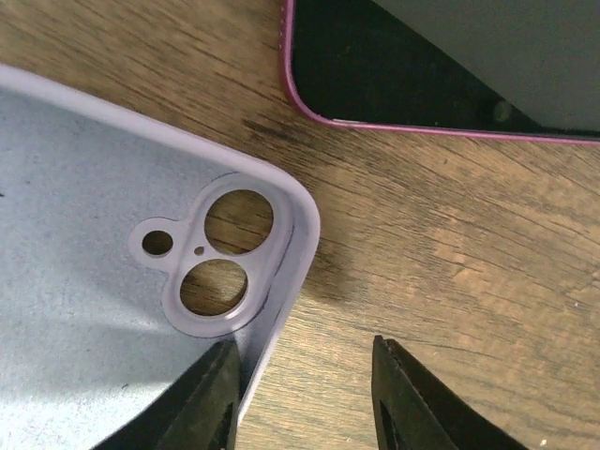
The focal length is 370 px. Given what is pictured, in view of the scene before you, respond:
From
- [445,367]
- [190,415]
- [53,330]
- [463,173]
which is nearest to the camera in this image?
[190,415]

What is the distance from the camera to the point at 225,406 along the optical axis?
8.4cm

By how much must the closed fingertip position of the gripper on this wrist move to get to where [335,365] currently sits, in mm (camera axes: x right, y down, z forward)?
(9, 7, 18)

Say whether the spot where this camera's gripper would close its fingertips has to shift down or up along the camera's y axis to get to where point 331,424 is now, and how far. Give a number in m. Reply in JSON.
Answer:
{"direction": "down", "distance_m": 0.030}

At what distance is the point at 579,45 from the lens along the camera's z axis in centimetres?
8.8

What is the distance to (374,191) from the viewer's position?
0.096m

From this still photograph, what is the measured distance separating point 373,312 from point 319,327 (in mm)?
17

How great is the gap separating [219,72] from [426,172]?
5.8cm

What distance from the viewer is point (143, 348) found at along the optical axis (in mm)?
90

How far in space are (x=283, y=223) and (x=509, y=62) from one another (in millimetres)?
65

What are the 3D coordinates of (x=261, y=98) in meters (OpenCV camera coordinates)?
(-0.009, -0.028, 0.080)

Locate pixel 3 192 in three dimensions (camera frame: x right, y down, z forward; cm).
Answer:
(-5.9, -0.7, 7.1)

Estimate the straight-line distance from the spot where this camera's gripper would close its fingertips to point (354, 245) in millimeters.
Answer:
33

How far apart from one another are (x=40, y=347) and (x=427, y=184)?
103 millimetres

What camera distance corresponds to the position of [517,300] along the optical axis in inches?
5.00

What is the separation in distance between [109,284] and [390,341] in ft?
0.219

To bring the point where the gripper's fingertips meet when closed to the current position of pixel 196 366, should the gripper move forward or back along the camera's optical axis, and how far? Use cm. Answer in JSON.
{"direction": "back", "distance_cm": 2.0}

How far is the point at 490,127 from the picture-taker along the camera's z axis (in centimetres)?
9.0

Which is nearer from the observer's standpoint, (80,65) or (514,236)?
(80,65)

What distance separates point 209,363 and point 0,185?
0.178ft

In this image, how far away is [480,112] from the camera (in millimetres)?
88

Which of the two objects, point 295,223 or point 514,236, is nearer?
point 295,223

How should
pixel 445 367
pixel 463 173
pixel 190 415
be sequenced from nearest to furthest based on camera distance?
pixel 190 415, pixel 463 173, pixel 445 367

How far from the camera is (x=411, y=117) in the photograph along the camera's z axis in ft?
0.272

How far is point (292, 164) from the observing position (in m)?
0.088

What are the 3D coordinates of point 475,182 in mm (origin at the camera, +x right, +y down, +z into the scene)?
(49, -13, 105)

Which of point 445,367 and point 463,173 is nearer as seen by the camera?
point 463,173
